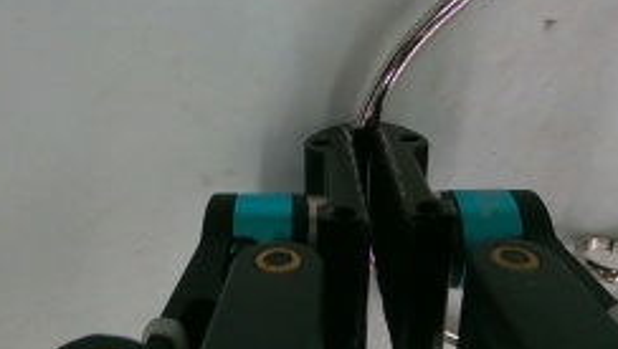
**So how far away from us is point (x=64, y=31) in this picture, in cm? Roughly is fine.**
That's 10 cm.

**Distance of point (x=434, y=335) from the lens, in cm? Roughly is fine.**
About 8 cm from the camera.

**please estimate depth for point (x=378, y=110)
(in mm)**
105 mm.

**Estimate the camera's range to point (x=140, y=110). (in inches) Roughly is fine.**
4 in from the camera.

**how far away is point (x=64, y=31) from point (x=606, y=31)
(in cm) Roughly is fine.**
Just about 10 cm.

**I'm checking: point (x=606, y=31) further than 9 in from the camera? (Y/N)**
N.

